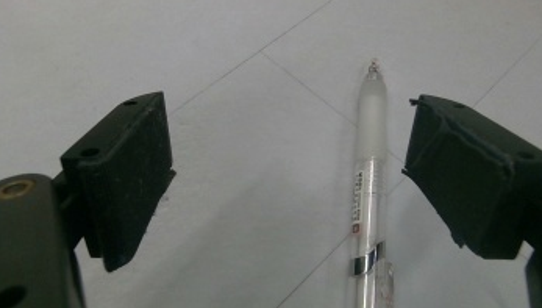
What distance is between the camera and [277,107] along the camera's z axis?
156 mm

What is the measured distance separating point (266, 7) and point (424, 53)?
0.288ft

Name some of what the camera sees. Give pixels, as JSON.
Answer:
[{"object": "clear pen", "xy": [369, 194]}]

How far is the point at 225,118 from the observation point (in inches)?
6.08

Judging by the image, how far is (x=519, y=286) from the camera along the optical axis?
0.115 m

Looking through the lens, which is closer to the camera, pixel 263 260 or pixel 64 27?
pixel 263 260

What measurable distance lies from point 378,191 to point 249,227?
0.171 ft

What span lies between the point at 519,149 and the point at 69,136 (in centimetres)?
16.8

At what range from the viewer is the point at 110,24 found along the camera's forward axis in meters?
0.191

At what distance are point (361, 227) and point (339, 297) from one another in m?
0.026

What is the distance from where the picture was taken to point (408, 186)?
0.133 meters

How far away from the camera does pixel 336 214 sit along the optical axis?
0.130m

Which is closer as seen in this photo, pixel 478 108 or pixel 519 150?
pixel 519 150

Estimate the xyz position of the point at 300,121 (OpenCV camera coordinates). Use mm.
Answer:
(13, -15, 151)

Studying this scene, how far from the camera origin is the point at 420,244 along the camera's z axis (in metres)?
0.123

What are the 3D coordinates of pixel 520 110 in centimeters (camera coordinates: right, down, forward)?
(10.8, -1.9, 14.6)

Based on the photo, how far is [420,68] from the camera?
16.0cm

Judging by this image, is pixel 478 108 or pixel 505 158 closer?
pixel 505 158
